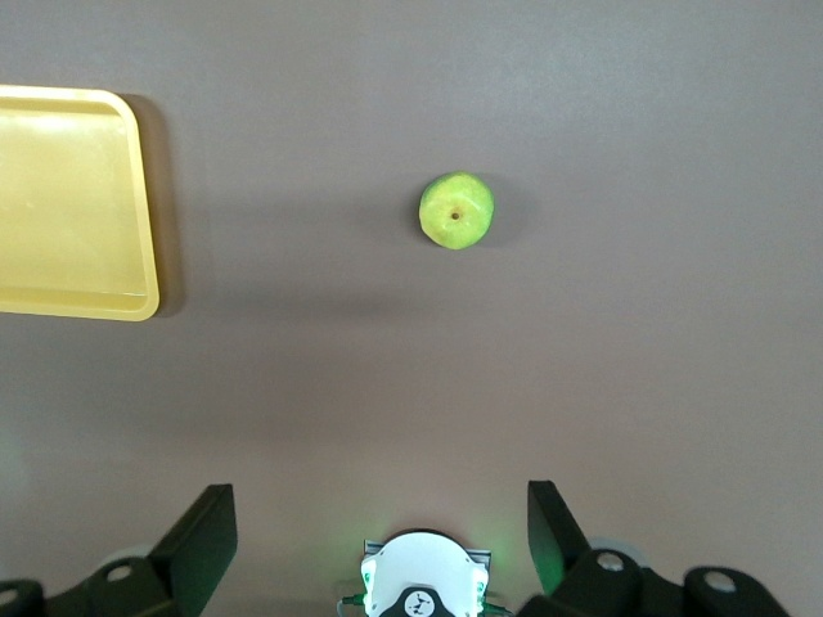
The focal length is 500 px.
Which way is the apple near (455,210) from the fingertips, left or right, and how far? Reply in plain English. Looks like 5.5 cm to the right.
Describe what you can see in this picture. A fruit and a shallow tray sit on a plain grey surface, with a robot gripper's black fingers and a white device at the bottom edge.
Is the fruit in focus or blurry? The fruit looks reasonably sharp and in focus.
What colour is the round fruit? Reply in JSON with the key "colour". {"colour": "green"}
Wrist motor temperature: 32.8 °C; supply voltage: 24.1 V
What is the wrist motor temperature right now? The wrist motor temperature is 32.8 °C.
